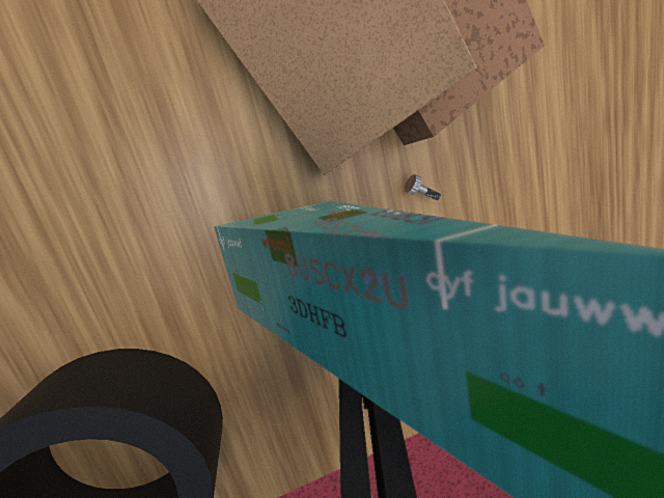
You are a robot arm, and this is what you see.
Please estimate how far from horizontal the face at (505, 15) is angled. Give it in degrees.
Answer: ~0 deg.
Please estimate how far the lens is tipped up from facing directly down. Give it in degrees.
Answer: ~18 deg.
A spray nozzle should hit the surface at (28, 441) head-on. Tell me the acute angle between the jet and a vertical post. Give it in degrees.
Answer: ~0 deg.
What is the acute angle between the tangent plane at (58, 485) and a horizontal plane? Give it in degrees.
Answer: ~90 deg.
